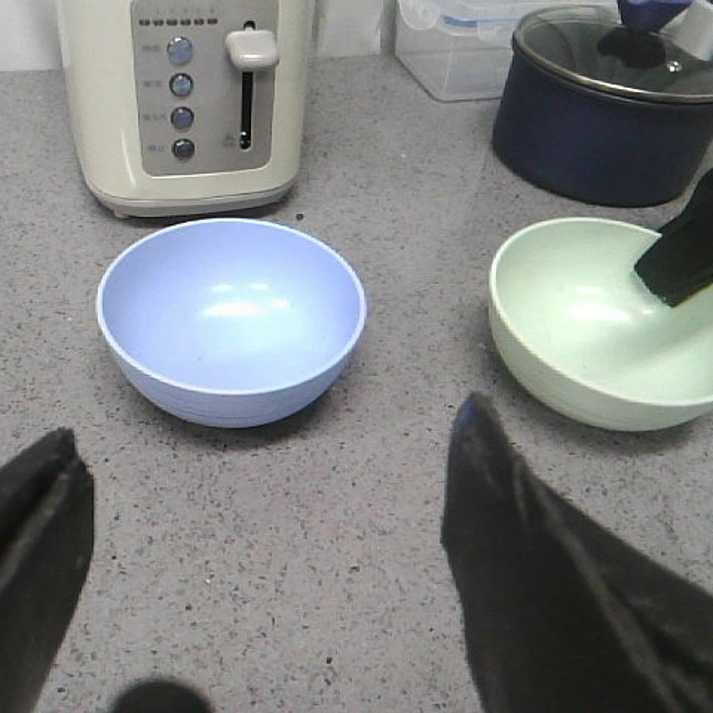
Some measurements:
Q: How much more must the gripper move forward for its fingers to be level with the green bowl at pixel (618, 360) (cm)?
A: 28.4 cm
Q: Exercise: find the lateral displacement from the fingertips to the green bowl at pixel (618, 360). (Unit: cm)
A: 19.4 cm to the right
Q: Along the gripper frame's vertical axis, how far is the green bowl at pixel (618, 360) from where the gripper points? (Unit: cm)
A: 9.2 cm down
